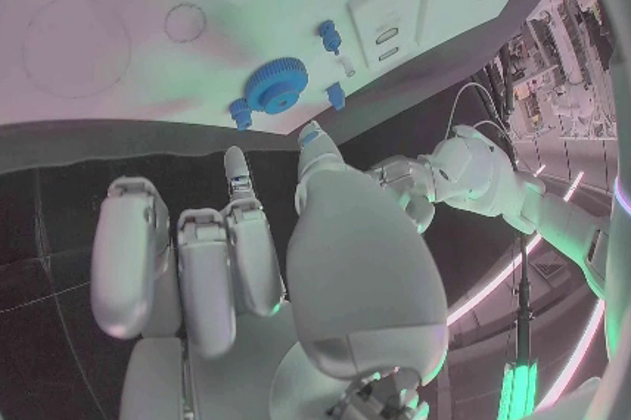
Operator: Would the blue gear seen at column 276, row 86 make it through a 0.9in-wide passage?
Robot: No.
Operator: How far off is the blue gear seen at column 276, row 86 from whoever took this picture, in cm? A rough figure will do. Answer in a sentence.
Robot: In this image, the depth of the blue gear seen at column 276, row 86 is roughly 15cm.
